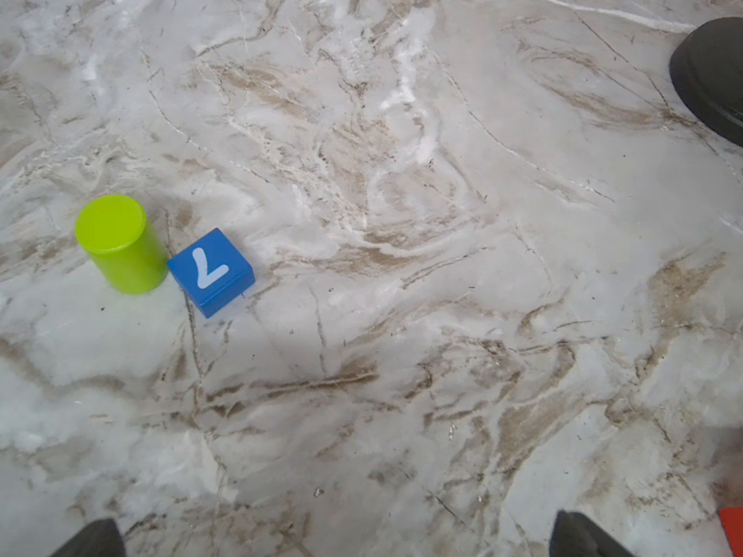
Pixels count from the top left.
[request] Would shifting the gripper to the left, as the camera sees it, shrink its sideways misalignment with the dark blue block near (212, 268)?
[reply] yes
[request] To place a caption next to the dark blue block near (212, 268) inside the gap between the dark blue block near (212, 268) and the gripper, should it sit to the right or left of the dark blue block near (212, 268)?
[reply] right
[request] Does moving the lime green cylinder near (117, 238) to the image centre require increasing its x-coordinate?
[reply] yes
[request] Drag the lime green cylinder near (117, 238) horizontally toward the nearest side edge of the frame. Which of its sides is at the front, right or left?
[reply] left
